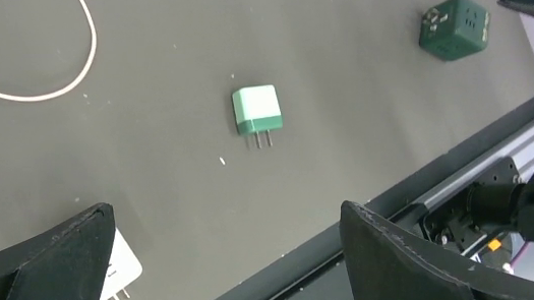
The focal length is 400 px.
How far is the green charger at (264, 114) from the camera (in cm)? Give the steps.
True size ~ 4.5 cm
Edge pixels: (235, 120), (280, 112)
Apparent size = sqrt((280 - 235)**2 + (120 - 112)**2) = 46 px
Distance from the camera = focal length * true size / apparent size = 400 * 4.5 / 46 = 39.1 cm
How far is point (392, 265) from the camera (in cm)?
10.0
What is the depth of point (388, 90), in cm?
49.5
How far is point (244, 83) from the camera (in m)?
0.42
